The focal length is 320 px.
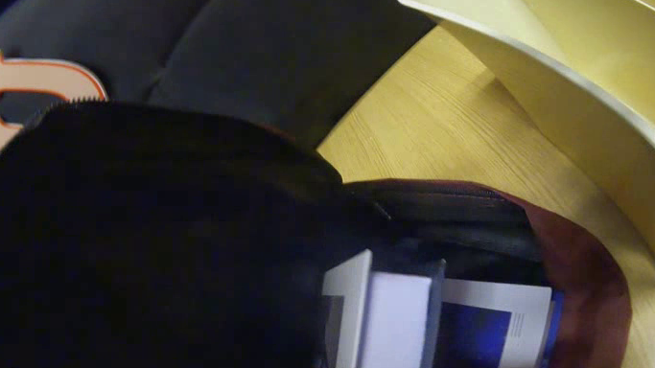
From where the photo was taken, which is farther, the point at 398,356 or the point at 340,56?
the point at 340,56

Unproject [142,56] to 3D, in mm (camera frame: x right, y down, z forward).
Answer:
(-242, -213, 324)

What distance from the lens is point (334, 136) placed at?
0.52 m

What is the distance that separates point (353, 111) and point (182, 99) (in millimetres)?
265

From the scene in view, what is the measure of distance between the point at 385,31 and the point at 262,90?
0.682 feet

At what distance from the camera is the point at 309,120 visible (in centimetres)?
48.1

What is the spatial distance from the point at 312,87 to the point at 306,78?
0.02 metres

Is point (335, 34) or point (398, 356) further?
point (335, 34)

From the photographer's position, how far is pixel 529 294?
0.448 feet

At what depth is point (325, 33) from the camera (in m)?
0.38

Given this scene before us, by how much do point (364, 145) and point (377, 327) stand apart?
0.38m

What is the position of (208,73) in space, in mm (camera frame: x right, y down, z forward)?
(-159, -181, 376)

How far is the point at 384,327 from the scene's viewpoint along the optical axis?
85mm

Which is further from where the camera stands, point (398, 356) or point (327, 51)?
point (327, 51)

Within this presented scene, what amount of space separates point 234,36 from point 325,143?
0.870ft

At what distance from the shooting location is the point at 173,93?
38.6 cm

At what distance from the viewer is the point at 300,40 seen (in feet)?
1.21

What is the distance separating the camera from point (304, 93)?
437 mm

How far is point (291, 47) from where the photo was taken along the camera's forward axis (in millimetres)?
372

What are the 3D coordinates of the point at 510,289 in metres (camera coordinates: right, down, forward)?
(0.109, 0.065, 0.147)

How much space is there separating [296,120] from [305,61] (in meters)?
0.11
